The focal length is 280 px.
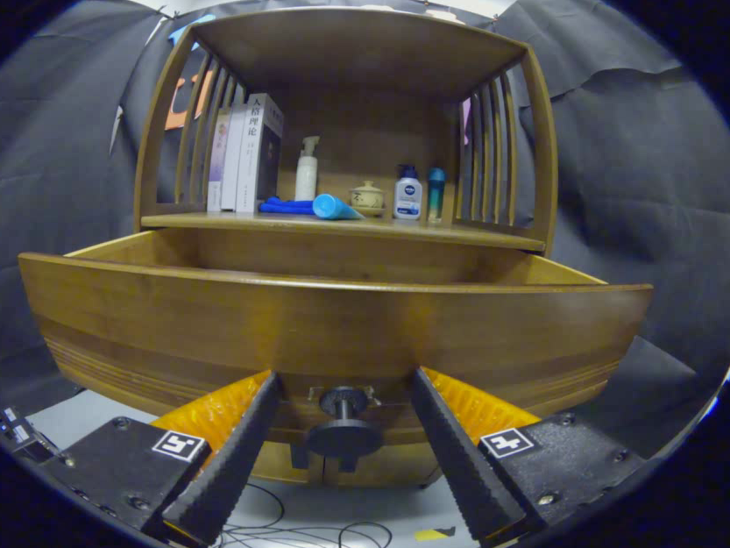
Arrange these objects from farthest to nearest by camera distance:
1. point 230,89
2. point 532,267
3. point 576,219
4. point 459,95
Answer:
point 576,219 > point 459,95 > point 230,89 > point 532,267

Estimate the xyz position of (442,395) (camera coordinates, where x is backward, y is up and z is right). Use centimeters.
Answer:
(-11.8, -6.6, 3.7)

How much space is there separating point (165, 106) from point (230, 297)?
0.352 metres

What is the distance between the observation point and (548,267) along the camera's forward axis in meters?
0.271

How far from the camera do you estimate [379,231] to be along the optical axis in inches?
11.38

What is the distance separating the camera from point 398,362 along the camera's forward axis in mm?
147

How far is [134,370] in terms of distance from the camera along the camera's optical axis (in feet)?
0.455

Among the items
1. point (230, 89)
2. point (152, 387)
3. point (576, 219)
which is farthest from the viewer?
point (576, 219)

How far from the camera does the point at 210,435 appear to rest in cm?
7.4

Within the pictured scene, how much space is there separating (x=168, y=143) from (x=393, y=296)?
44.81 inches

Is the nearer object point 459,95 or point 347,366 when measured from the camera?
point 347,366

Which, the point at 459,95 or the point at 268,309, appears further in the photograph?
the point at 459,95

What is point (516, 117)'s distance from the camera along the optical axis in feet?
2.665

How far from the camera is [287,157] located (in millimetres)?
570

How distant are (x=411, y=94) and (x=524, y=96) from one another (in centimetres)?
66.0

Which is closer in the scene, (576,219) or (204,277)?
(204,277)

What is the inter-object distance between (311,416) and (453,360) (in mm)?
96

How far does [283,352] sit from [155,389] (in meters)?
0.119

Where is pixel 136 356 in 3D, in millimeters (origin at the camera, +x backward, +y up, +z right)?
(-135, -68, -153)

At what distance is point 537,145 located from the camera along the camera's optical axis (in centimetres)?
29.5

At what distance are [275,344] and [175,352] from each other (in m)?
0.069

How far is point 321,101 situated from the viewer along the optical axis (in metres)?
0.537

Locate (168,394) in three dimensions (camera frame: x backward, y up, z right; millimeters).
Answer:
(-145, -101, -136)
